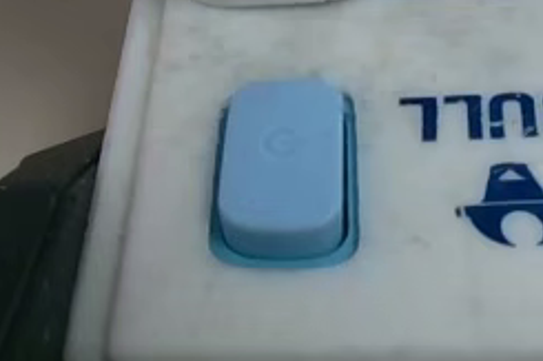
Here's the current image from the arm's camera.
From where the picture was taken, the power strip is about 2.8 inches away.
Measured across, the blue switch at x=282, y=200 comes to 0.4 inches.
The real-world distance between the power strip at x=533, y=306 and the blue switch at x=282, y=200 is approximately 0.9 inches.
